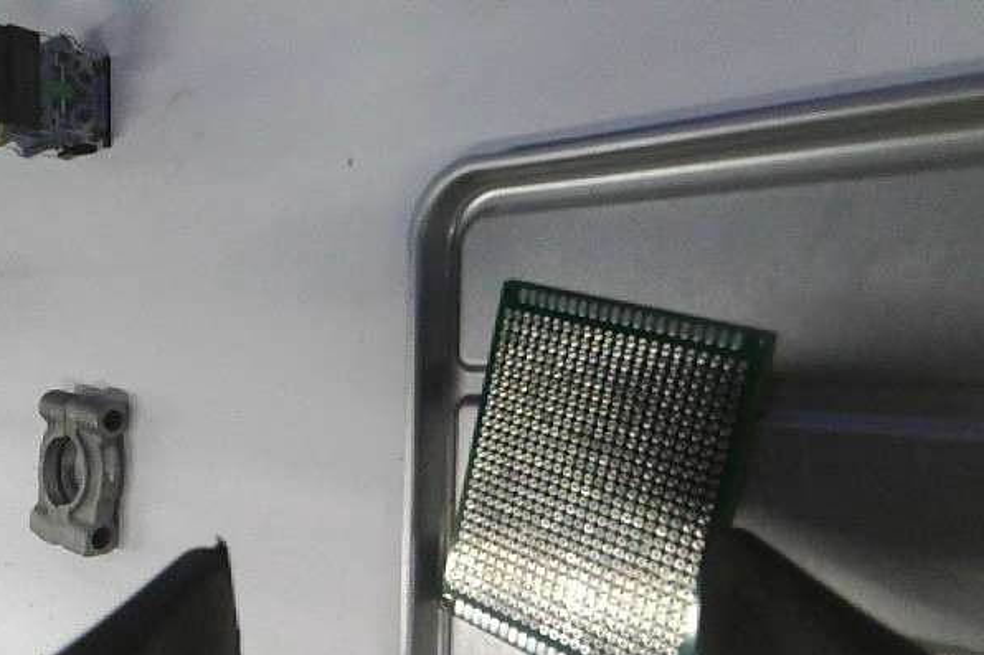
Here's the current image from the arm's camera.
**gap between jaw tips and the tray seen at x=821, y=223?
Options: 1.8 inches | 7.5 inches | 3.7 inches**
3.7 inches

**gripper has to go right for the circuit board seen at x=618, y=405?
Options: Yes | No**
Yes

**In this picture, how far from the camera is the circuit board seen at x=618, y=405?
Options: 14.4 inches | 6.7 inches**
6.7 inches

